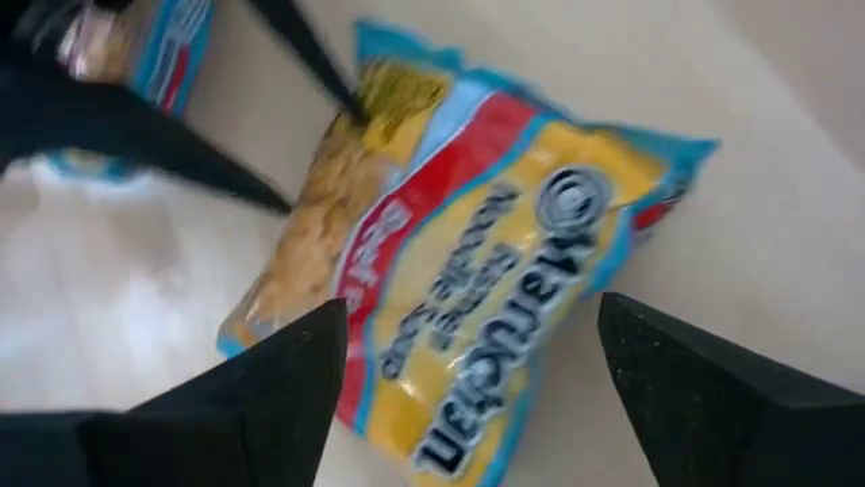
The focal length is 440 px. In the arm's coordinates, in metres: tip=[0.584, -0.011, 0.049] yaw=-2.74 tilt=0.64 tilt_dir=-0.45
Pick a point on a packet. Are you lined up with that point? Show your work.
Packet: pixel (481, 204)
Going straight down, the gripper lands at: (494, 316)
Gap right in the picture ≈ -0.004 m
Gap up in the picture ≈ 0.032 m
Picture right, in the arm's axes = (cos(yaw), sin(yaw)) = (cos(-2.74), sin(-2.74)) = (-0.920, -0.391)
Picture up, in the arm's axes = (-sin(yaw), cos(yaw)) = (0.391, -0.920)
Move = gap right * picture right + gap up * picture up = -0.004 * (-0.920, -0.391) + 0.032 * (0.391, -0.920) = (0.016, -0.028) m
New position = tip + move = (0.584, -0.011) + (0.016, -0.028) = (0.600, -0.039) m
Length of the move = sqrt(0.016^2 + (-0.028)^2) = 0.032 m
Lined up (within 0.02 m)? 0.032 >= 0.02, so no
